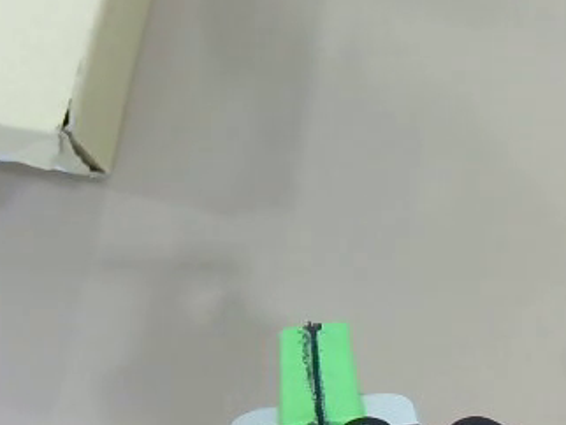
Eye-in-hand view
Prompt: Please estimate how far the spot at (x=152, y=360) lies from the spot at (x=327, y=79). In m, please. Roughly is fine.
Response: Roughly 0.20 metres

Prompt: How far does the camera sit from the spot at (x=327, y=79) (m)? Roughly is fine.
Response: Roughly 0.39 metres

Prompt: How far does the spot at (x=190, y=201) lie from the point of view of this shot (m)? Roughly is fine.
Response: Roughly 0.38 metres

